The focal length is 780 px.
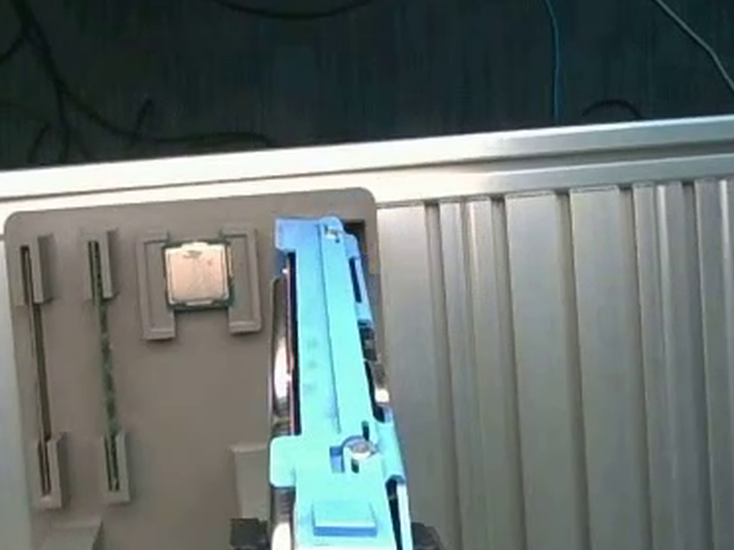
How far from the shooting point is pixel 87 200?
1.408ft

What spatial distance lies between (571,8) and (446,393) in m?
1.07

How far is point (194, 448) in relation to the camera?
435mm

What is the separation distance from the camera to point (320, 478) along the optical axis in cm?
13.6

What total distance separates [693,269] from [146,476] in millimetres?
348

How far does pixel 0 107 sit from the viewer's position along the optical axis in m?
1.18

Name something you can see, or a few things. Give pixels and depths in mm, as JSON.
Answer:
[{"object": "grey slotted tray", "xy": [75, 422], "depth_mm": 422}, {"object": "ribbed aluminium tabletop", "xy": [638, 401], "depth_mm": 494}, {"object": "flat grey-metal disk", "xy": [326, 363], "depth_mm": 179}]

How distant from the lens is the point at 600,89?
1378 mm

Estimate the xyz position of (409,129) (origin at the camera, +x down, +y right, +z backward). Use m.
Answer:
(-0.244, 0.068, -1.313)

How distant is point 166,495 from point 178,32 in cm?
96.3

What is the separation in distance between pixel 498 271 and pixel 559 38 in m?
1.00

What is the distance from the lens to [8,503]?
0.43 metres

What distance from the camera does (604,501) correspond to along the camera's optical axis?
0.49 metres

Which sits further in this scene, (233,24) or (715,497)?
(233,24)

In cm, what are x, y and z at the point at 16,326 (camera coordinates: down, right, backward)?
(2.9, -19.3, -41.2)

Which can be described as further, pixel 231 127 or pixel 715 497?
pixel 231 127

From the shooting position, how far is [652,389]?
496mm

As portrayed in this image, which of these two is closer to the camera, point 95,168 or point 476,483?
point 95,168
